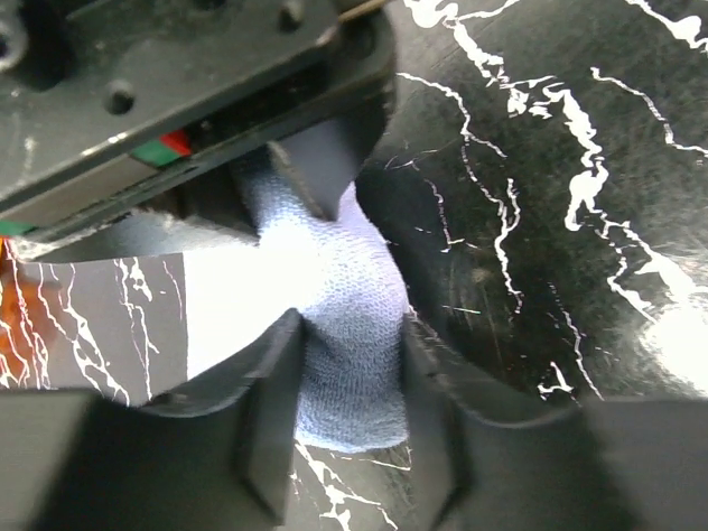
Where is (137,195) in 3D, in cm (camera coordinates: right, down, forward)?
(-3.1, -1.0, 6.1)

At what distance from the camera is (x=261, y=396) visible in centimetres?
9.0

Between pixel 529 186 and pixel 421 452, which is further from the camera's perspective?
pixel 529 186

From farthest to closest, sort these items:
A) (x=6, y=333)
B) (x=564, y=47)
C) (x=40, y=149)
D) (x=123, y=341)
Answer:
(x=6, y=333) > (x=123, y=341) > (x=564, y=47) > (x=40, y=149)

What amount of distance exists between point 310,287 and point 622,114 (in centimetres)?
12.0

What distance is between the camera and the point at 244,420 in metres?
0.077

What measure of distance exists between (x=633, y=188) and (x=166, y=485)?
0.515 ft

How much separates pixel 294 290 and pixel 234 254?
0.033 metres

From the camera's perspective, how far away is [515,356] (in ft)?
0.525

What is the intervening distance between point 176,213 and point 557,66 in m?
0.146

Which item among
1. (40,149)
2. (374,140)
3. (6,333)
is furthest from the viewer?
(6,333)

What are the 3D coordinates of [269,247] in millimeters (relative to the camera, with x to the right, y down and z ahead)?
(-25, -5, 128)

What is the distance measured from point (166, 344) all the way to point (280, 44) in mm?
240

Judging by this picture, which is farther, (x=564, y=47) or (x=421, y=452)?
(x=564, y=47)

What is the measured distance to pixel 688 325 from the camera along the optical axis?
135 mm

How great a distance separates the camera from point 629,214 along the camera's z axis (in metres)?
0.144

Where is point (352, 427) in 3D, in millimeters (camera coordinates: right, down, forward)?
(-1, 54, 145)

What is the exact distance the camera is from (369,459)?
0.613ft

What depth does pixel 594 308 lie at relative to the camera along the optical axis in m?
0.148

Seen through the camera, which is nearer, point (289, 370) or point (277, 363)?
point (277, 363)

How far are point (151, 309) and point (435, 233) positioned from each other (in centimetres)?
17.9

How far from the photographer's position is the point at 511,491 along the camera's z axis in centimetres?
5.7

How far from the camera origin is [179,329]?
247mm
